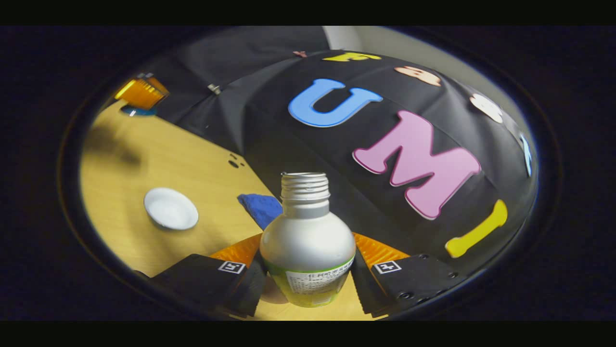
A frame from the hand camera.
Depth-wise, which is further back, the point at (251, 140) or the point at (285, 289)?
The point at (251, 140)
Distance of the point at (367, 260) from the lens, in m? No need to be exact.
About 0.09 m
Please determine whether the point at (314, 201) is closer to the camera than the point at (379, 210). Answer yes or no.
Yes
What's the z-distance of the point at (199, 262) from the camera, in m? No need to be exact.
About 0.07 m
